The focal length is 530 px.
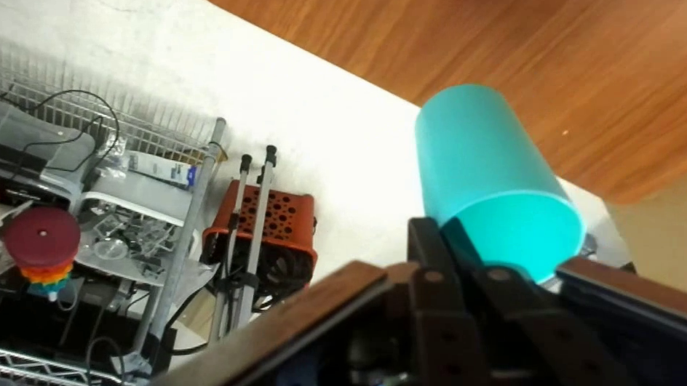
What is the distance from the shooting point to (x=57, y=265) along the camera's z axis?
114.5cm

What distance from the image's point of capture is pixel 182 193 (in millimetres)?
1325

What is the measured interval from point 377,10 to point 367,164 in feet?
3.805

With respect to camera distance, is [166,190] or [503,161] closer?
[503,161]

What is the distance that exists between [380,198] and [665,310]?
4.711ft

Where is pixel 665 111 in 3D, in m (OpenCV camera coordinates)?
(0.198, -0.050, 0.328)

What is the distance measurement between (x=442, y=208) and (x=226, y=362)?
0.084m

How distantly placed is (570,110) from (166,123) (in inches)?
47.89

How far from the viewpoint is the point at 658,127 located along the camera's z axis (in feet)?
1.111

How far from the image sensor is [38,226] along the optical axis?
44.70 inches

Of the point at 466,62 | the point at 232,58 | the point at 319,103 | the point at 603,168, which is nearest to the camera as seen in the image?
the point at 466,62

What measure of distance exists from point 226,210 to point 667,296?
1315 mm

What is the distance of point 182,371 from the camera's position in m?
0.095

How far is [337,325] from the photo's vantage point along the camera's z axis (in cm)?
11.4

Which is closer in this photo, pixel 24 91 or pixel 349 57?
pixel 349 57

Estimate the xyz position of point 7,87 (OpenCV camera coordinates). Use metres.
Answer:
(-0.766, -0.241, 1.223)

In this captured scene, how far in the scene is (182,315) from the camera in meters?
1.617

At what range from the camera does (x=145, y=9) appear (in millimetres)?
1145

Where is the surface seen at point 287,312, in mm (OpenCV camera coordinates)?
(-12, 26, 114)

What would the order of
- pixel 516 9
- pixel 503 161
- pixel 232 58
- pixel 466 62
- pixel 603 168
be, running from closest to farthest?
pixel 503 161 → pixel 516 9 → pixel 466 62 → pixel 603 168 → pixel 232 58

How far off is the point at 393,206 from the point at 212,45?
687 mm

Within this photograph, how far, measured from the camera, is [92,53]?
4.037ft

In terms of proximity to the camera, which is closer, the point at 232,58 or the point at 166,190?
the point at 232,58
